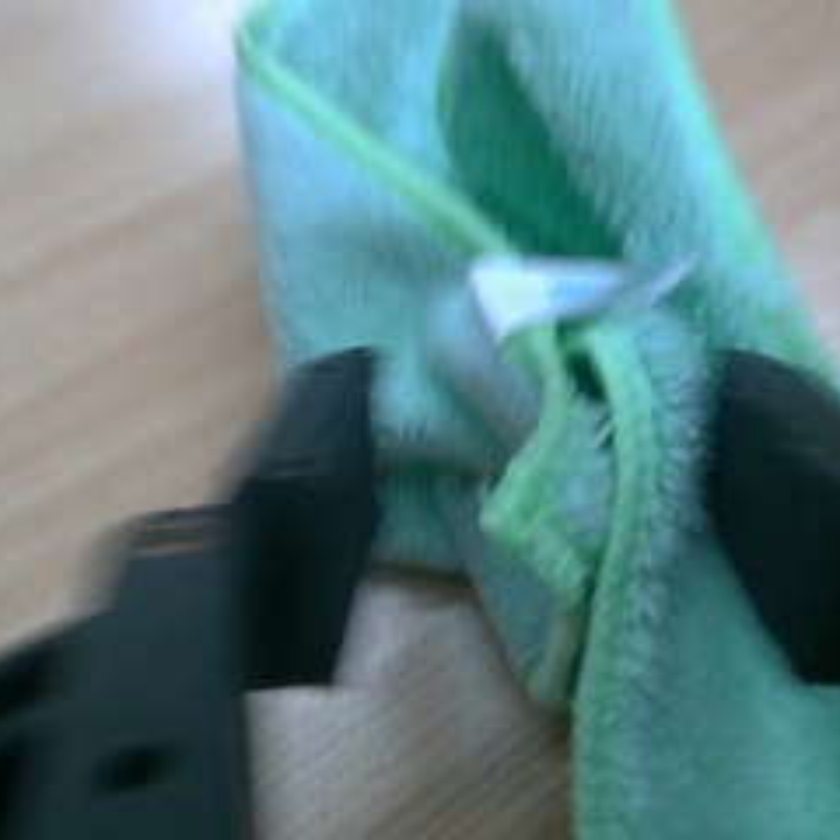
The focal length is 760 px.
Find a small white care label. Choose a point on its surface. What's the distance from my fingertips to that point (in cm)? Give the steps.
Where the fingertips would meet: pixel (565, 434), depth ≈ 11.2 cm
Small white care label: pixel (537, 288), depth ≈ 11.0 cm
Forward = object depth − fingertip depth = 11.0 − 11.2 = -0.2 cm
Right of the fingertips ≈ -0.4 cm
Down from the fingertips ≈ -2.1 cm
Distance = √(forward² + right² + down²) = √((-0.2)² + (-0.4)² + (-2.1)²) = 2.1 cm
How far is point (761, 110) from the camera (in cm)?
20.4
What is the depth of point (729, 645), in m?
0.100
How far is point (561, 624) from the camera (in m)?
0.109
